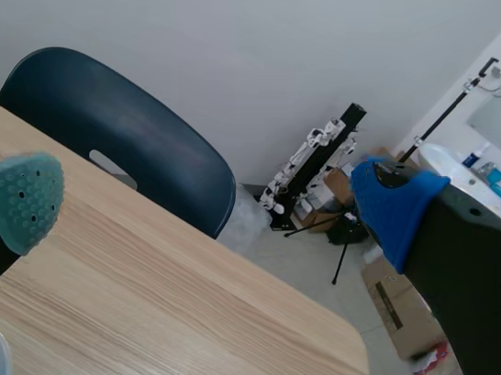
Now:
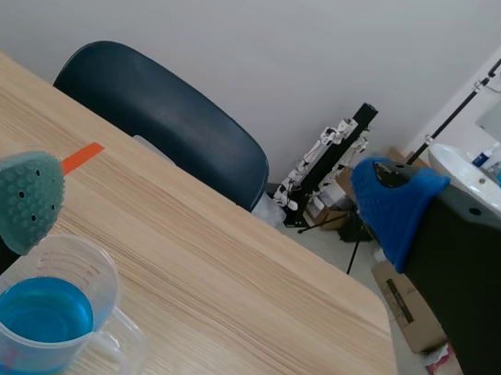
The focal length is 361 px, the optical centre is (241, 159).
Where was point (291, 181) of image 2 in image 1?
[277, 184]
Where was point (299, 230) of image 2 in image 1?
[286, 233]
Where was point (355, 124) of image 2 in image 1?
[343, 125]
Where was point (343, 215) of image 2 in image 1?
[332, 217]
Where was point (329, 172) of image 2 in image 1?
[317, 174]
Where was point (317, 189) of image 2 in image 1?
[304, 191]
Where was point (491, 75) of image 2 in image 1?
[482, 75]
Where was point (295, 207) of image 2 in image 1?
[281, 211]
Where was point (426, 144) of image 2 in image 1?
[415, 146]
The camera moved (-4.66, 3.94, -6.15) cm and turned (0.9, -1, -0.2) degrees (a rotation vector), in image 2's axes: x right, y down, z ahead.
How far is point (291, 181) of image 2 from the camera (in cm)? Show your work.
Same point in image 1: (277, 184)
Lens distortion: small
Corrected for the turn = (277, 184) rotated by (-0.9, 1, 0.2) degrees = (283, 190)
Shift in y = 190 − 181 = 9 px, too small to triangulate
Estimated depth ≈ 195.6 cm
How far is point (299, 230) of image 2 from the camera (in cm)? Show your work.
Same point in image 1: (286, 233)
Lens distortion: small
Corrected for the turn = (286, 233) rotated by (-0.9, 1, 0.2) degrees = (292, 239)
Shift in y = 239 − 230 = 9 px, too small to triangulate
Estimated depth ≈ 206.6 cm
